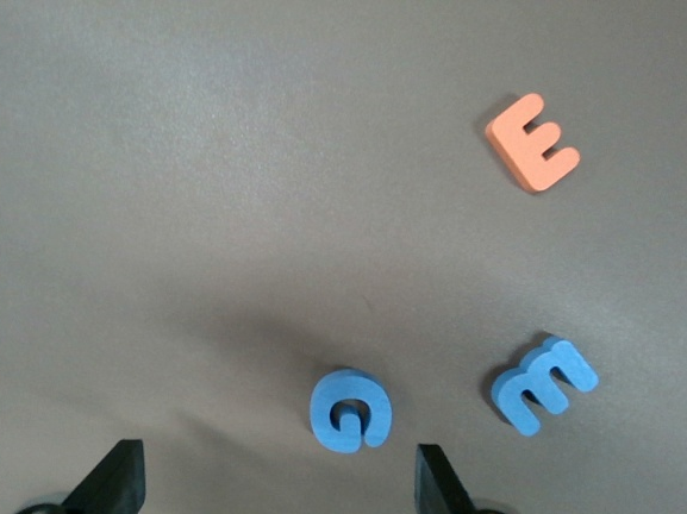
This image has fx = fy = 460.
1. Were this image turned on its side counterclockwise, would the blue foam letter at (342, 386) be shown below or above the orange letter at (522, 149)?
below
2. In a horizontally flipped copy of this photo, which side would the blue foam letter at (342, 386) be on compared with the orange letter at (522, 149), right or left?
right
